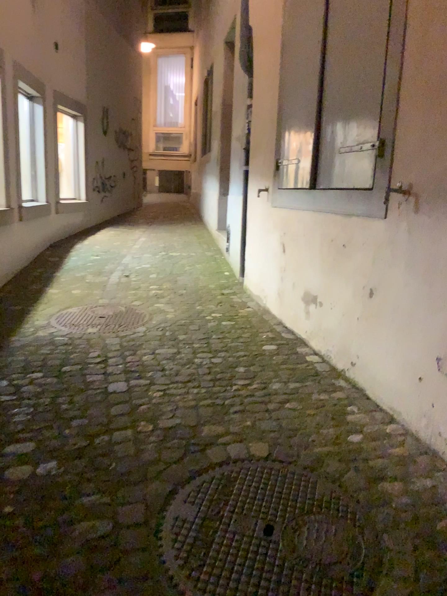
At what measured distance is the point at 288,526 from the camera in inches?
65.5

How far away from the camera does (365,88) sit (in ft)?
8.02

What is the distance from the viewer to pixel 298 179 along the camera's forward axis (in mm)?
3227

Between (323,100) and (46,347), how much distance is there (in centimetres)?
222

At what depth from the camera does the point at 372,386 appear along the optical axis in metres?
2.52

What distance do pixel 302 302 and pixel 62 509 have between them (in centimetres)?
202

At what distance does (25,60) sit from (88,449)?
4029mm

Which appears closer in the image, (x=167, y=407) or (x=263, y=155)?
(x=167, y=407)

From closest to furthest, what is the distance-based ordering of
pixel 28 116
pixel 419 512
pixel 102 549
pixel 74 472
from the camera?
pixel 102 549 < pixel 419 512 < pixel 74 472 < pixel 28 116

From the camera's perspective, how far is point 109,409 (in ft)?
7.66

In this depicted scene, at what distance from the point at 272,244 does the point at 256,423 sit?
183cm

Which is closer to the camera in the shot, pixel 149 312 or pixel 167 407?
pixel 167 407

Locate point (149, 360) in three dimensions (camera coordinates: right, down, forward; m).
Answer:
(-0.43, 0.40, 2.87)

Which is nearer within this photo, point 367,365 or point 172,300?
point 367,365

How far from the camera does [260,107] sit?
155 inches

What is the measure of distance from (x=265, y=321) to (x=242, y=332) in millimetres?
328

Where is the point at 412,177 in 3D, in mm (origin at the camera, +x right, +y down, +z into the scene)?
(820, -496, 2135)

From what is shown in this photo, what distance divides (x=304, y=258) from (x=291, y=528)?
1.87m

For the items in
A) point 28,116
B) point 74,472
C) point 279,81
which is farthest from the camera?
point 28,116

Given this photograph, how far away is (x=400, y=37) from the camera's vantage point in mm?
2168

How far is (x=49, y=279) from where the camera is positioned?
4477 millimetres

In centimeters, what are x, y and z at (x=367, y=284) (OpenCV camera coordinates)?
(73, -4, 249)

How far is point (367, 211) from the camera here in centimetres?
244
